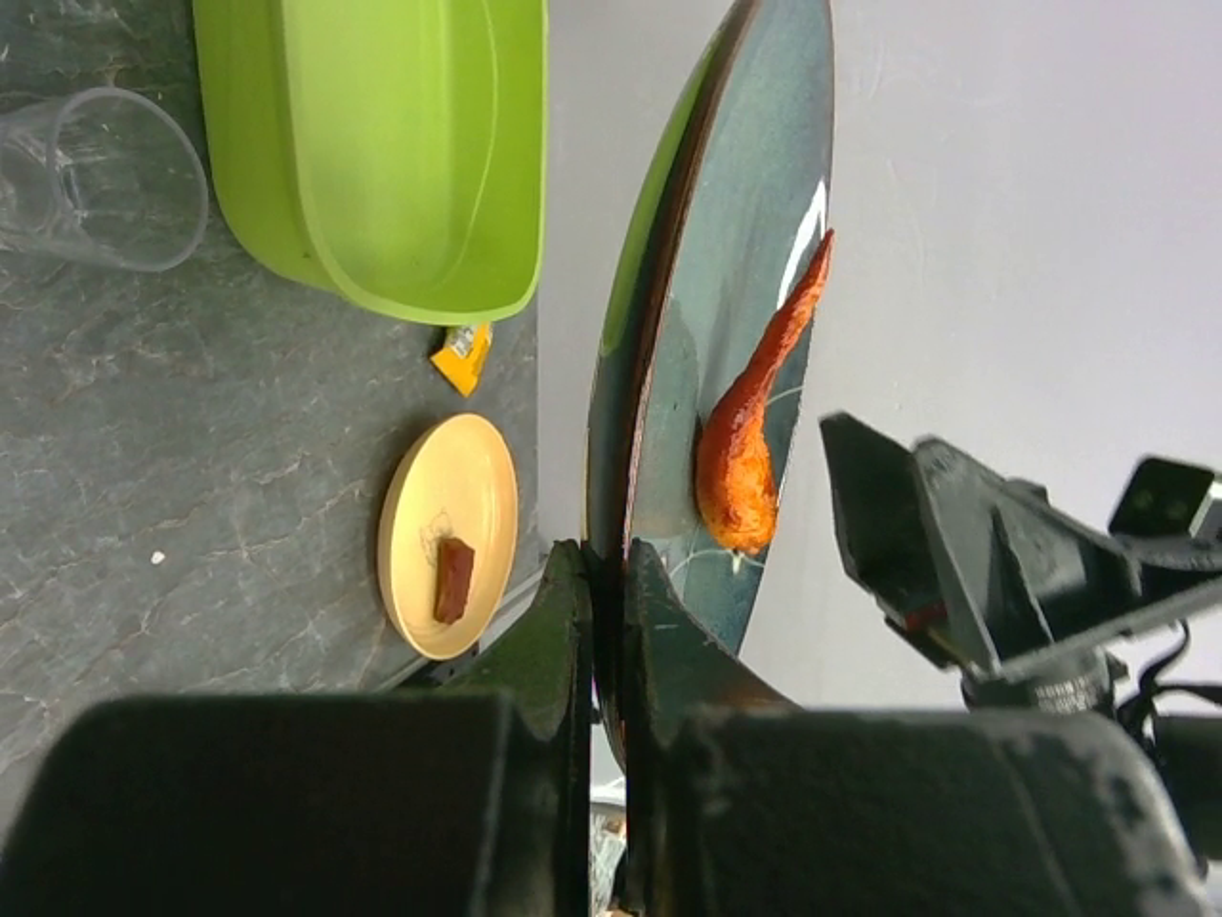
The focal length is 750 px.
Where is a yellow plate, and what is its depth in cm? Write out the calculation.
Location: (455, 486)
Edge pixels: (447, 421), (447, 658)
Span in pixels = 658 - 421 = 237 px
Physical span ≈ 19.5 cm
Depth = focal length * physical span / span in pixels = 750 * 19.5 / 237 = 61.7 cm
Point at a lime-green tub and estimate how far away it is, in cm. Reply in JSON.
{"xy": [379, 125], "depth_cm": 51.1}
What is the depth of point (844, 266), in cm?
72.1
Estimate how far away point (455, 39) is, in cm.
57.3
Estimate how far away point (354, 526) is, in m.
0.524
